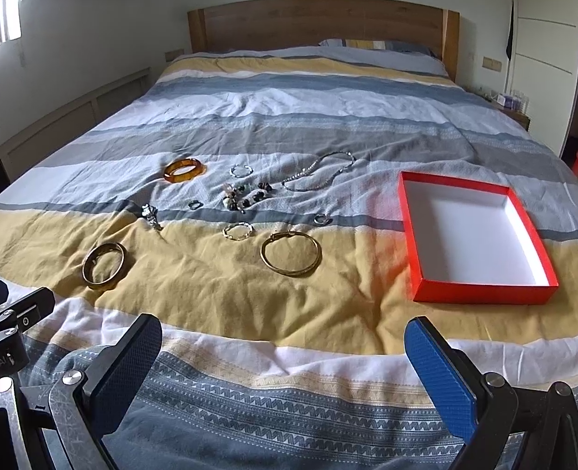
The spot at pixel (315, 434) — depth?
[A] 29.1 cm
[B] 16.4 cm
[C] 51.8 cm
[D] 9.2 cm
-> [B]
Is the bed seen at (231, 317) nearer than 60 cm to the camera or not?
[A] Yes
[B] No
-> [A]
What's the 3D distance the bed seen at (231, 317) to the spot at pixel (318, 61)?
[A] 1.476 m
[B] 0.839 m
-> [A]
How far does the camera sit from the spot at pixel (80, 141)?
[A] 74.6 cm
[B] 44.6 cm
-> [A]
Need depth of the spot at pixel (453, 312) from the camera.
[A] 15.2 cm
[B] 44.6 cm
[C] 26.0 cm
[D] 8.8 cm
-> [C]
